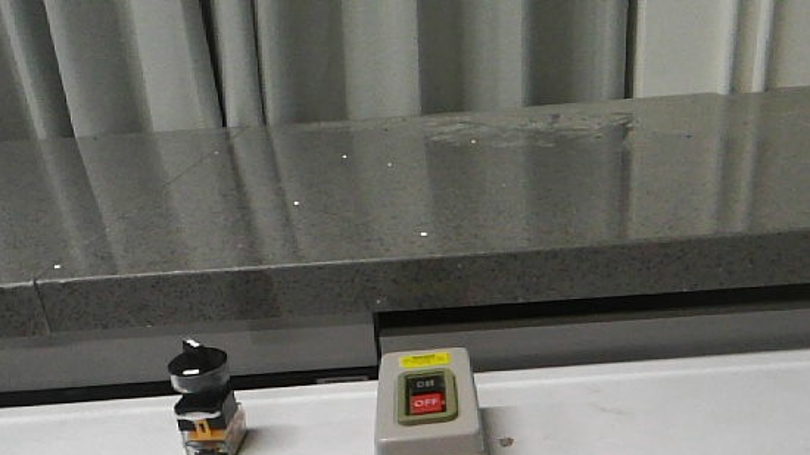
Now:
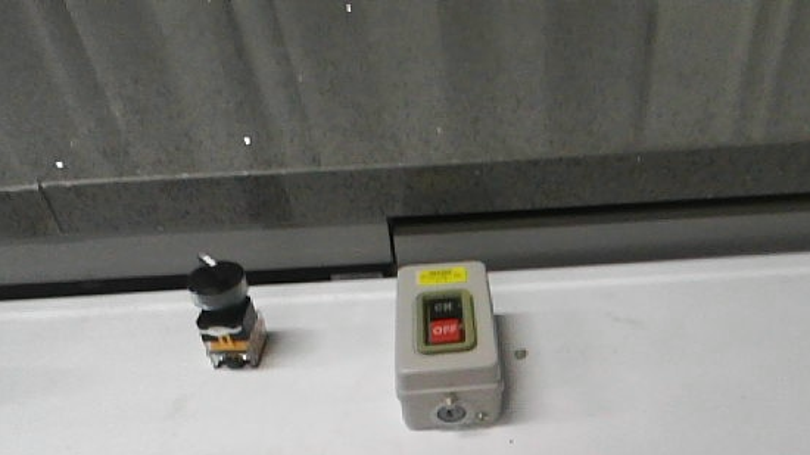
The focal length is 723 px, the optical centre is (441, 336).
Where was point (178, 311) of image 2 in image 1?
[160, 413]
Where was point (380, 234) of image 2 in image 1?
[366, 335]
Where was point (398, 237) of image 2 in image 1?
[384, 338]
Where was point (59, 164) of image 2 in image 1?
[57, 266]
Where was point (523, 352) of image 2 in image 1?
[508, 440]
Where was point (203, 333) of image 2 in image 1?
[181, 419]
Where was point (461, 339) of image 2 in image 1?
[443, 410]
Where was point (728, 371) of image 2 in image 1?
[721, 453]
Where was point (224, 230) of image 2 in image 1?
[212, 330]
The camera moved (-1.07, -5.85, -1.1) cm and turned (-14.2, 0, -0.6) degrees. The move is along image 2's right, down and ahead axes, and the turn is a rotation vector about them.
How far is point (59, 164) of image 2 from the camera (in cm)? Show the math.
Same point in image 1: (57, 266)
Lens distortion: small
Corrected for the turn = (57, 266) rotated by (14.2, 0, 0.6) degrees = (36, 72)
Parallax in y = 72 - 164 = -92 px
Pixels from centre = 72 - 336 = -264 px
Depth = (focal length * move down - pixels from centre * move ahead) / parallax = (723 * (-5.85) - (-264) * (-1.1)) / (-92) = (-4229.55 - 290.4) / (-92) = -4519.95 / (-92) = 49.1 cm
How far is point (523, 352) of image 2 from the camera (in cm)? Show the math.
Same point in image 1: (508, 440)
Lens distortion: small
Corrected for the turn = (508, 440) rotated by (14.2, 0, 0.6) degrees = (508, 261)
Parallax in y = 261 - 352 = -91 px
Pixels from centre = 261 - 336 = -75 px
Depth = (focal length * move down - pixels from centre * move ahead) / parallax = (723 * (-5.85) - (-75) * (-1.1)) / (-91) = (-4229.55 - 82.5) / (-91) = -4312.05 / (-91) = 47.4 cm
